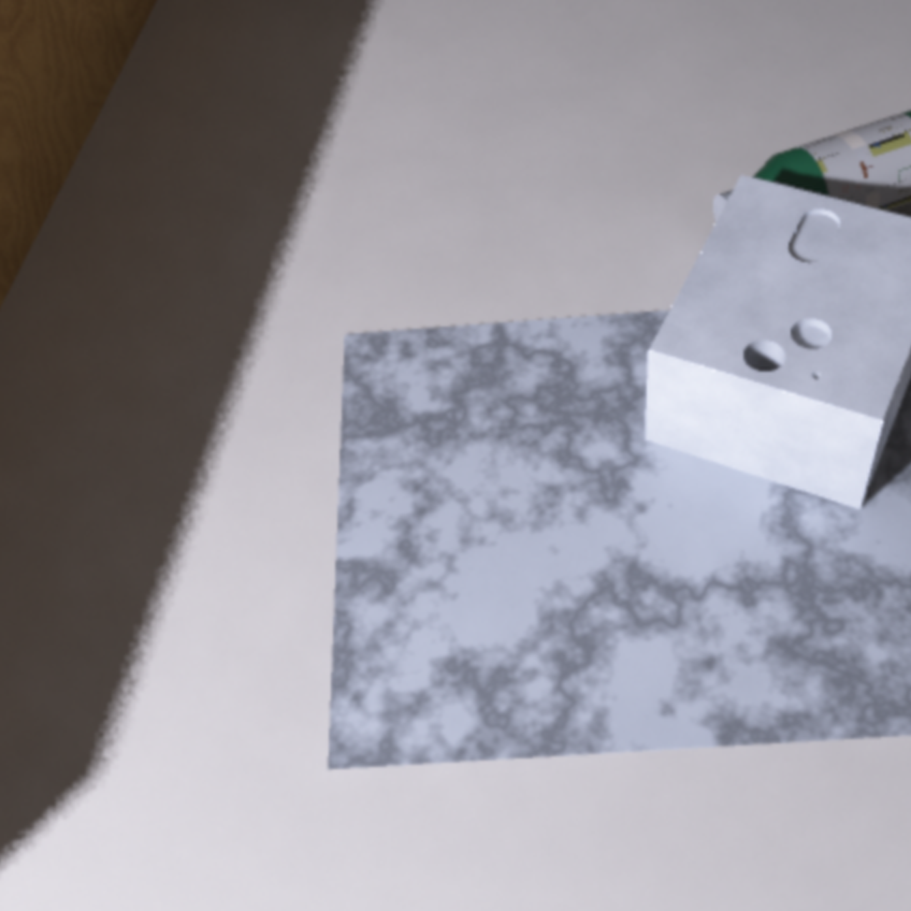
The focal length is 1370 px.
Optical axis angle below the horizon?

approx. 53°

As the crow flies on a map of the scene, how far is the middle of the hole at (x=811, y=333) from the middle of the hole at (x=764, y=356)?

approx. 3.0 centimeters

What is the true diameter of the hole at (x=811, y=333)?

approx. 2.2 centimeters

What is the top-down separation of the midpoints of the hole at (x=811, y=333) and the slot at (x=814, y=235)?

approx. 7.5 centimeters

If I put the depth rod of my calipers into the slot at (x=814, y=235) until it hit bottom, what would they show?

approx. 0.4 centimeters

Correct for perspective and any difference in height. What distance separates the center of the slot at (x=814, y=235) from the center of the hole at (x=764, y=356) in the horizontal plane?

approx. 9.6 centimeters

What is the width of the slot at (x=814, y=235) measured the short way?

approx. 2.3 centimeters

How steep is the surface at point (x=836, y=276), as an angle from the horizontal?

approx. 0°

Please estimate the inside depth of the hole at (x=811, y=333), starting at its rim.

approx. 0.6 centimeters

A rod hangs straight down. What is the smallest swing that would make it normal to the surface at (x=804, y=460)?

approx. 90°

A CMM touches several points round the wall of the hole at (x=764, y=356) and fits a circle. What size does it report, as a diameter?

approx. 2.2 centimeters

